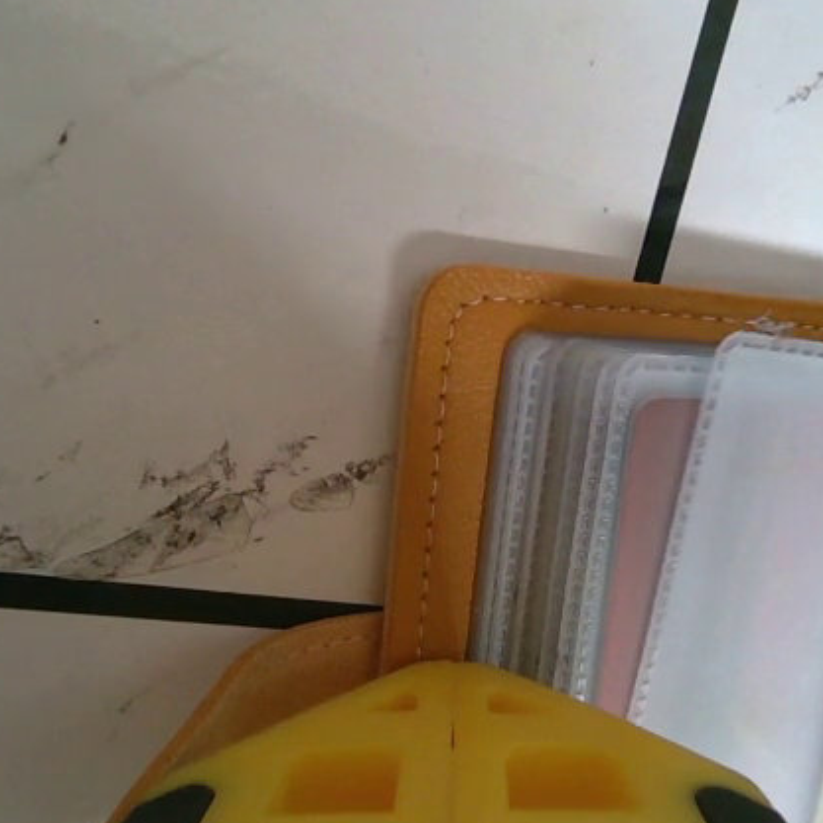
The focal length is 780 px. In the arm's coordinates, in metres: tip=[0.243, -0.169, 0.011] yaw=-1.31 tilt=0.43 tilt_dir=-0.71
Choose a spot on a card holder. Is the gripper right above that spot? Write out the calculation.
Card holder: at (443, 470)
Spot straight below the gripper: (440, 679)
Offset right in the image ≈ -0.002 m
Offset up in the image ≈ 0.028 m
Image right, in the arm's axes = (cos(yaw), sin(yaw)) = (cos(-1.31), sin(-1.31)) = (0.258, -0.966)
Image up, in the arm's axes = (-sin(yaw), cos(yaw)) = (0.966, 0.258)
Move = offset right * image right + offset up * image up = -0.002 * (0.258, -0.966) + 0.028 * (0.966, 0.258) = (0.027, 0.009) m
Goal = tip + move = (0.243, -0.169) + (0.027, 0.009) = (0.270, -0.160) m
Distance to move = sqrt(0.027^2 + 0.009^2) = 0.028 m
Lined up (within 0.02 m)? 0.028 >= 0.02, so no
